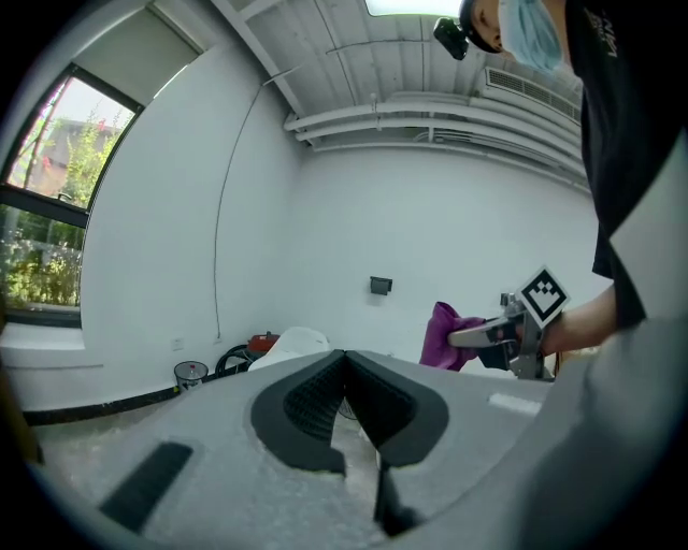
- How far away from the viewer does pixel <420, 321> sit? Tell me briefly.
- The distance from the camera to pixel <420, 321> is 120 cm.
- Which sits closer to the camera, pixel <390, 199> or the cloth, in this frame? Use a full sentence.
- Comparing pixel <390, 199> and the cloth, the smaller distance from the camera belongs to the cloth.
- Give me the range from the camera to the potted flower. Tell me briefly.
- The camera can't see the potted flower from here.
